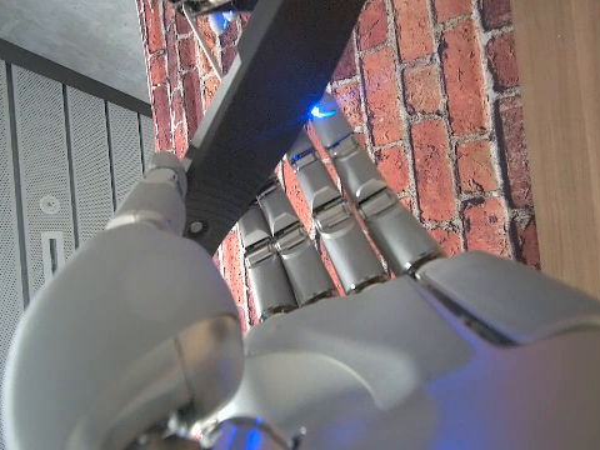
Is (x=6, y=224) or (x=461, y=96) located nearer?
(x=461, y=96)

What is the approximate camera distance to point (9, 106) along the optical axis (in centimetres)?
96.7

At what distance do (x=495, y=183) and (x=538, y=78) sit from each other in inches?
5.95

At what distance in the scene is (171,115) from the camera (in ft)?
2.551

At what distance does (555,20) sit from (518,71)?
0.417 ft

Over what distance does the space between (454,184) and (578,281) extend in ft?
0.690

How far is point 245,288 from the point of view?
688 millimetres

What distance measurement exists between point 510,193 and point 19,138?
61.03 inches

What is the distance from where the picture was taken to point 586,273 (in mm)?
380

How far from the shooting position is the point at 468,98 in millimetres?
541

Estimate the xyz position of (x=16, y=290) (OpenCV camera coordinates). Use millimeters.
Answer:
(-1057, 225, 922)

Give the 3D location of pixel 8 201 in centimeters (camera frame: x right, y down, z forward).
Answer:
(-109.5, -8.0, 92.9)

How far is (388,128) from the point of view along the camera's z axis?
0.578 meters

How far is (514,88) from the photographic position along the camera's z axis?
0.518 metres

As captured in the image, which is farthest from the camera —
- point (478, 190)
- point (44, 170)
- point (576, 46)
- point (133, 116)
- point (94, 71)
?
point (133, 116)

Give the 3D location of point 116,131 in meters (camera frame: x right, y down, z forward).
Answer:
(-0.955, -0.445, 1.357)

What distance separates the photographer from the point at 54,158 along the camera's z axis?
1.083 m

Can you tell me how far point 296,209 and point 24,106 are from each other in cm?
122.5

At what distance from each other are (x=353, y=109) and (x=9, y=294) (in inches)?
50.90

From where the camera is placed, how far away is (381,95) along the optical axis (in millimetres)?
584

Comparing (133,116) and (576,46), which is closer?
(576,46)

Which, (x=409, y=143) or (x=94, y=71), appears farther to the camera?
(x=94, y=71)

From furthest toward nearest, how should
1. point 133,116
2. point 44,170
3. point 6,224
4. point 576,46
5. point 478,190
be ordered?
point 133,116 > point 44,170 > point 6,224 > point 478,190 > point 576,46
